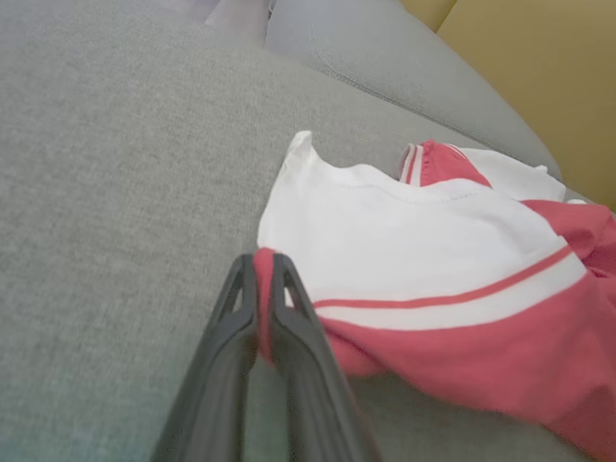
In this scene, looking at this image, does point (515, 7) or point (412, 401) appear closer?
point (412, 401)

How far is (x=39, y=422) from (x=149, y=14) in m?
0.30

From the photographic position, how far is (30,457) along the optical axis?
0.08 metres

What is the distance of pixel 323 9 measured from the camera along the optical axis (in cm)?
78.3

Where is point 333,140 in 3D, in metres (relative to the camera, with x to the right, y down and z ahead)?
(0.016, -0.059, 0.240)

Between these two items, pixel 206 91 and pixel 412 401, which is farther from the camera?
pixel 206 91

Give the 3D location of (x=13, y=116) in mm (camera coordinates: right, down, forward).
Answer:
(-121, -47, 133)

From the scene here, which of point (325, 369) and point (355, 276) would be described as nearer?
point (325, 369)

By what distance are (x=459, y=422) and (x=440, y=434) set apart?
0.47 inches

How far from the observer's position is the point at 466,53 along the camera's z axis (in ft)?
4.07

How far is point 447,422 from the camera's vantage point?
141 millimetres

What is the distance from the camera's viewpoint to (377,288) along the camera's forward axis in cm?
14.3

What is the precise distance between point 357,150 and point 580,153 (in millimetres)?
728

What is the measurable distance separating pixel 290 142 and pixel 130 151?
0.09m

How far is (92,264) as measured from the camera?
112mm

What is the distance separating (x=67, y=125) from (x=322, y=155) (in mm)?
135

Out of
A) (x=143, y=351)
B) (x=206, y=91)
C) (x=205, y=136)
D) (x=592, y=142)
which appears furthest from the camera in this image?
(x=592, y=142)

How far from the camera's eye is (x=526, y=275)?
0.502 ft

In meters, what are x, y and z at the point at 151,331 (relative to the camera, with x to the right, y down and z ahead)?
(-0.049, 0.032, 0.108)

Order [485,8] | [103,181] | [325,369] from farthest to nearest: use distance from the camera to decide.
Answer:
1. [485,8]
2. [103,181]
3. [325,369]

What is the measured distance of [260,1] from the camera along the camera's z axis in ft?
6.74

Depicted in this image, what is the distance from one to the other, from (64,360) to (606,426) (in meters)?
0.20

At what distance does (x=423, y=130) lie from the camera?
34.3 cm
